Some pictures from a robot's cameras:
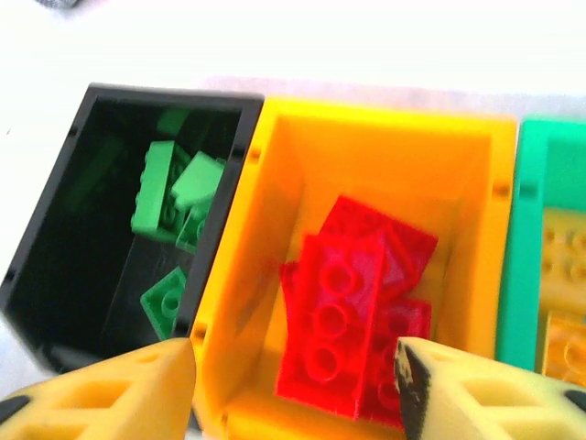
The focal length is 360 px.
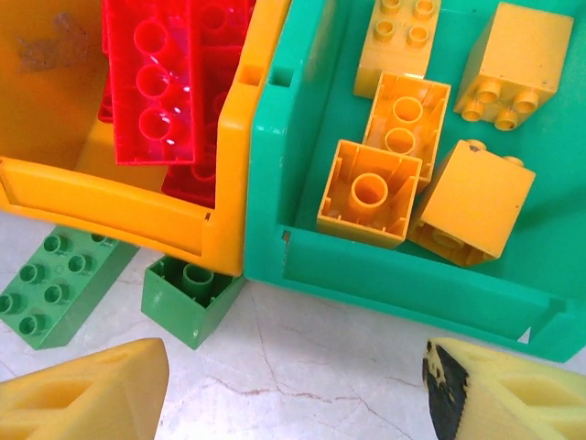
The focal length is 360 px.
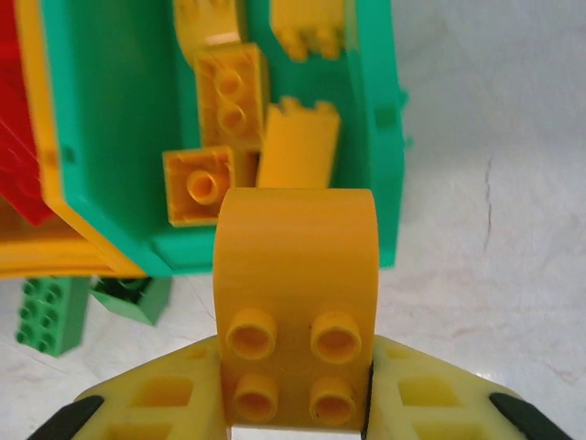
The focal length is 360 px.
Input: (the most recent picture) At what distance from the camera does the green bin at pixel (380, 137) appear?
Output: 10.7 centimeters
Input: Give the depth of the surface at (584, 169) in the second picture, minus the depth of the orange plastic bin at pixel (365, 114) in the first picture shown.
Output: -4.7 centimeters
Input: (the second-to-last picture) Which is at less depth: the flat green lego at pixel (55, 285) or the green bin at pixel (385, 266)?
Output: The green bin
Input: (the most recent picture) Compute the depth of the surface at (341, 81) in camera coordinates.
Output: 18.0 centimeters
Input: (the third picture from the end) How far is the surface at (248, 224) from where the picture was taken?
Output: 17.4 centimeters
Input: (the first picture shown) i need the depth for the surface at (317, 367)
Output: 17.1 centimeters
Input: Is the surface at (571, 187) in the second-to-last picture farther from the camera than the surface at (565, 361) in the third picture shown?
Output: No
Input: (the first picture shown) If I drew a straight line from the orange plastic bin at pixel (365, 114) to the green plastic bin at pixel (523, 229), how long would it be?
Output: 8.4 centimeters
